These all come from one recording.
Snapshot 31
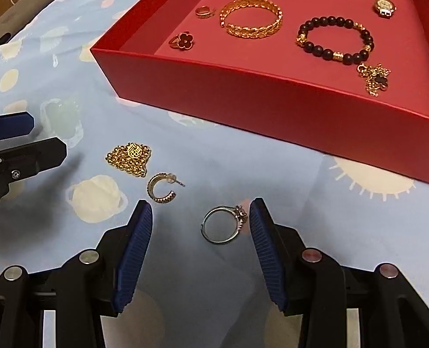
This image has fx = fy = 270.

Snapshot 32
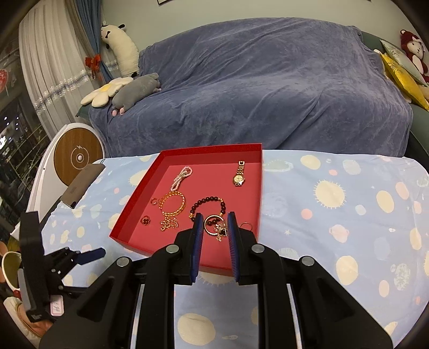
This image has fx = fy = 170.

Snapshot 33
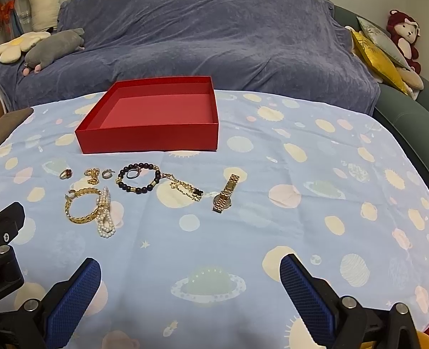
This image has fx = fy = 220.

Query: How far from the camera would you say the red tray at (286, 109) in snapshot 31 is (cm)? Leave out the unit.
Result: 12.5
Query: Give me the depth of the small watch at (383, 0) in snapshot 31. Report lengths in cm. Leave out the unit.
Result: 18.4
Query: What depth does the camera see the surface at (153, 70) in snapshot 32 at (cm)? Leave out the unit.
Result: 124.4
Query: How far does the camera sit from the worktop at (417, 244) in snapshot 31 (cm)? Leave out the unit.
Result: 11.2
